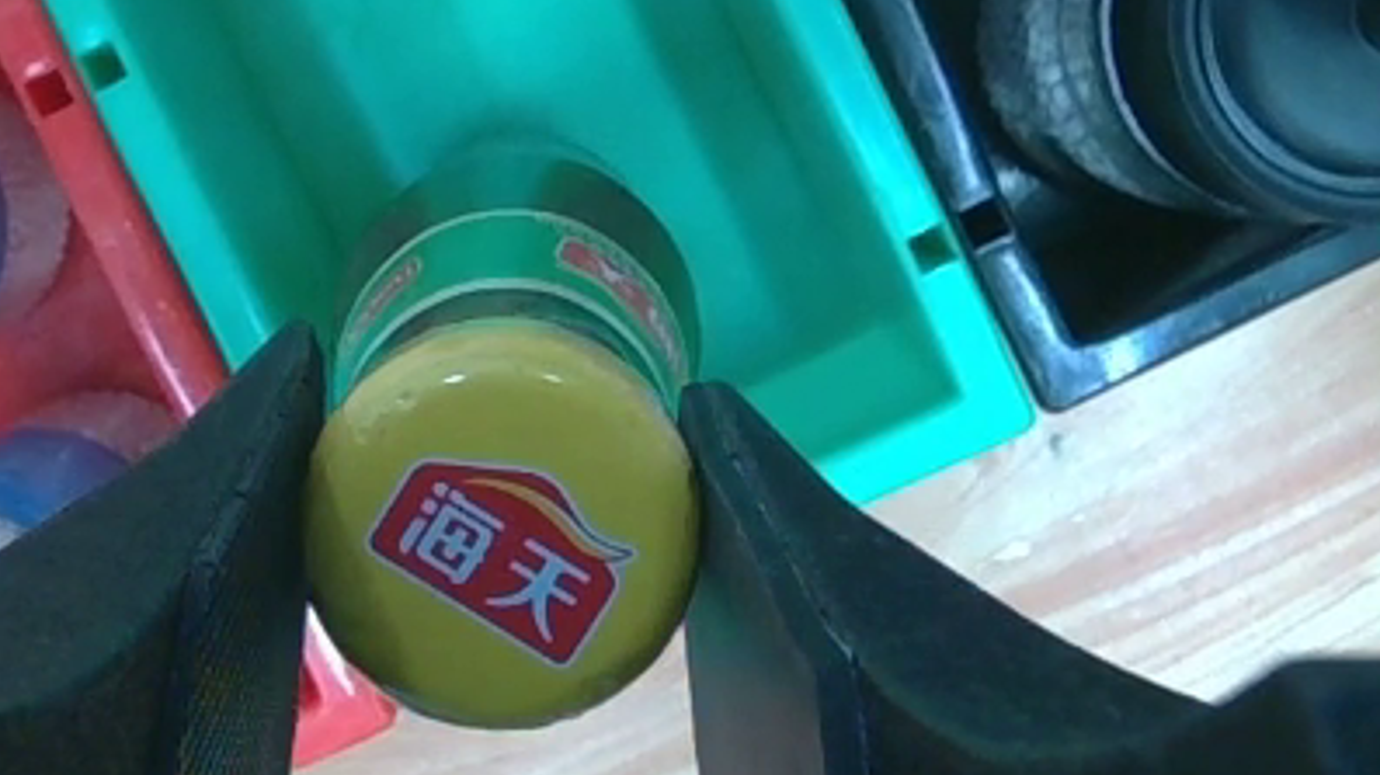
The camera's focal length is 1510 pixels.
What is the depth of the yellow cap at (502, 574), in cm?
11.9
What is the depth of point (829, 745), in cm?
7.9
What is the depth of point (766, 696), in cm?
9.9
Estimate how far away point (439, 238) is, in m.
0.16
